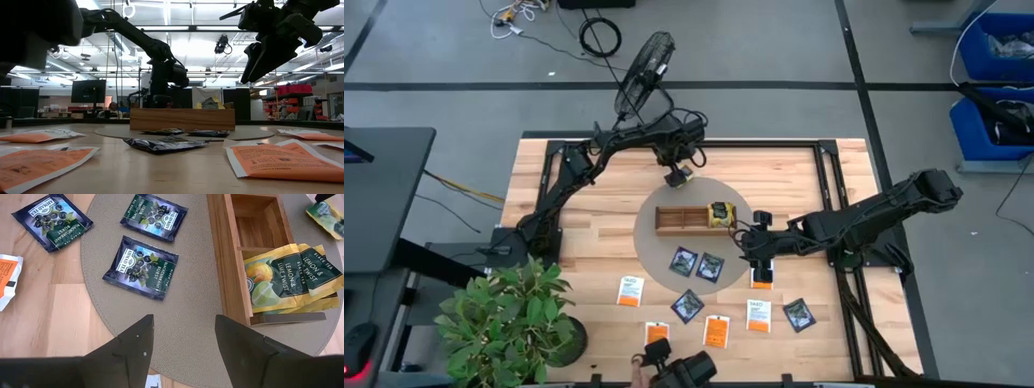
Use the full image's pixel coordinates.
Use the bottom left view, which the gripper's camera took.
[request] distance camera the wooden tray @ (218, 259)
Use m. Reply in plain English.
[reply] The wooden tray @ (218, 259) lies at roughly 0.233 metres from the camera.
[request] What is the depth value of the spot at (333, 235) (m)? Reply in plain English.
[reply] The camera sees the spot at (333, 235) at a depth of 0.274 metres.
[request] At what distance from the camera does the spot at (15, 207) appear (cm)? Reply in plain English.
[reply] The spot at (15, 207) appears at a camera distance of 22.0 centimetres.
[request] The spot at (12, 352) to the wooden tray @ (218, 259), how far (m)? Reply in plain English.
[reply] Straight-line distance, the spot at (12, 352) to the wooden tray @ (218, 259): 0.254 metres.
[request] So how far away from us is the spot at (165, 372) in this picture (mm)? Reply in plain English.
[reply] The estimated depth of the spot at (165, 372) from the camera is 191 millimetres.
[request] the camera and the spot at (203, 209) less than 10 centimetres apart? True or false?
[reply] False.
